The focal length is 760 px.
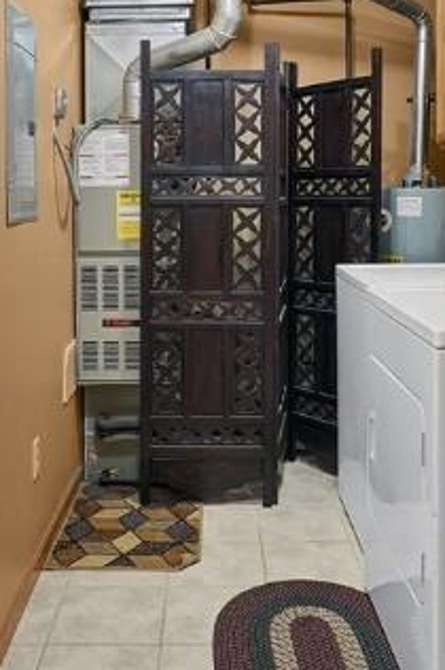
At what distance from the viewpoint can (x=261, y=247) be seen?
307 centimetres

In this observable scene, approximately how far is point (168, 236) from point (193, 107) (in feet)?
1.76

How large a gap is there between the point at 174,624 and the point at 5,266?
3.78ft

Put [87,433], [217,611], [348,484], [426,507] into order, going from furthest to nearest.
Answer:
[87,433] → [348,484] → [217,611] → [426,507]

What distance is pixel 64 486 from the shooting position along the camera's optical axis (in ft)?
10.1

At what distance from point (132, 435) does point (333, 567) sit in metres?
1.17

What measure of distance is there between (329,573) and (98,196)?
1.79 metres

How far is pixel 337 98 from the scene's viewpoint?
3331mm

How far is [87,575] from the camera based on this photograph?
2604 mm

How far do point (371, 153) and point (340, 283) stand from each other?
64 cm

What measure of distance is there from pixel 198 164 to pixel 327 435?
1.37 meters

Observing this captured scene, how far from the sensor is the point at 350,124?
10.7 ft

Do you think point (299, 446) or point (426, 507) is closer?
point (426, 507)

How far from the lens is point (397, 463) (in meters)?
2.04

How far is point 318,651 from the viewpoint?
7.14ft

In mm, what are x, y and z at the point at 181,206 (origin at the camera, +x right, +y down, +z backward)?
(-170, -536, -3075)

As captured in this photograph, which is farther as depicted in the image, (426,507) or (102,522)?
(102,522)

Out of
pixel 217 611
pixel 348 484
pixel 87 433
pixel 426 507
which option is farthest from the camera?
pixel 87 433

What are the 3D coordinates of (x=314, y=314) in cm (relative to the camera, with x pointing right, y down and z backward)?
(42, -11, -350)

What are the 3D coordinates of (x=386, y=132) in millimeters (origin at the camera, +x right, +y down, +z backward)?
(871, -1085, -3943)

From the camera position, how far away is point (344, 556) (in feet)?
8.97

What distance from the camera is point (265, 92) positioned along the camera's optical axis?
297cm

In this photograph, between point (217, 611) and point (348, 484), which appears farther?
point (348, 484)
